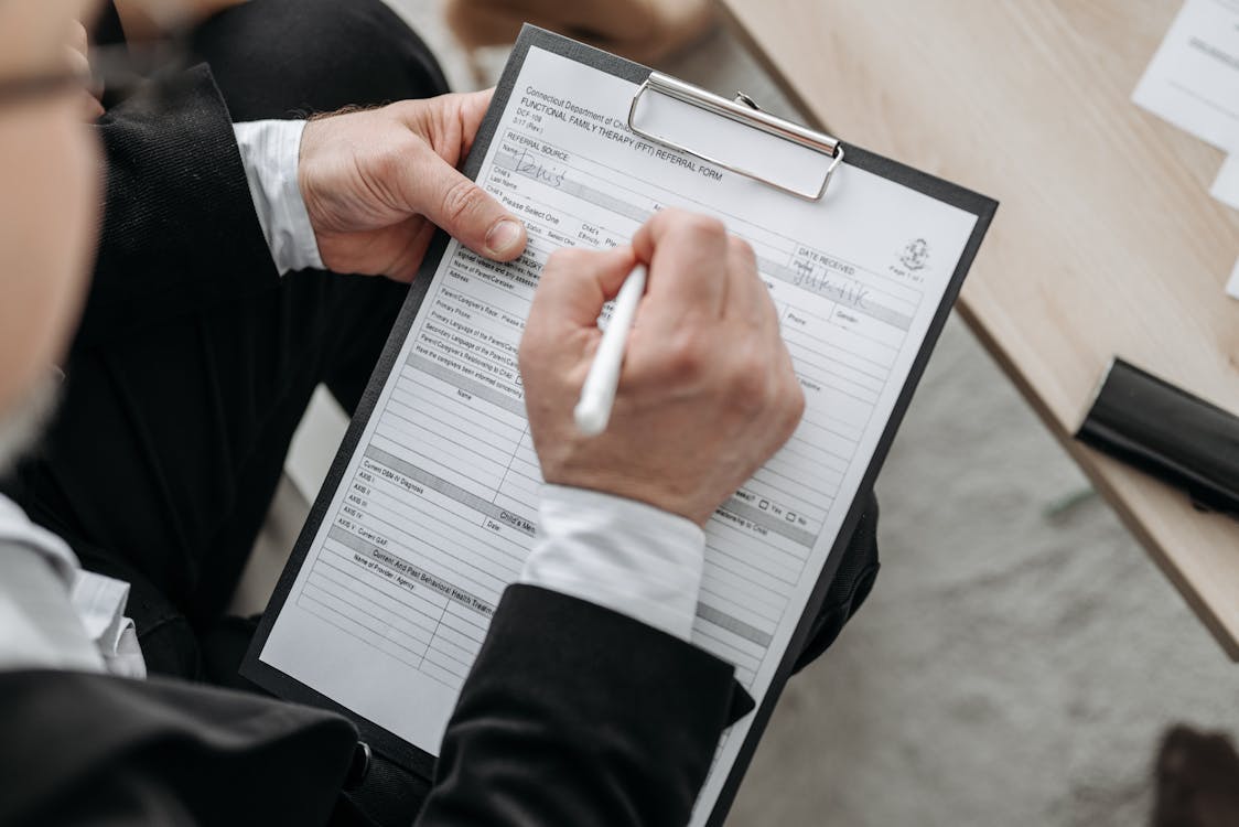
**Question:** How long would the metal clipboard clip be if I held it up to a ruler?
[1] 30 mm
[2] 53 mm
[3] 95 mm
**Answer:** [3]

**Question:** How far do you reckon the metal clipboard clip at [742, 117] is from the white pen at [609, 358]?
[1] 88 mm
[2] 238 mm
[3] 145 mm
**Answer:** [3]

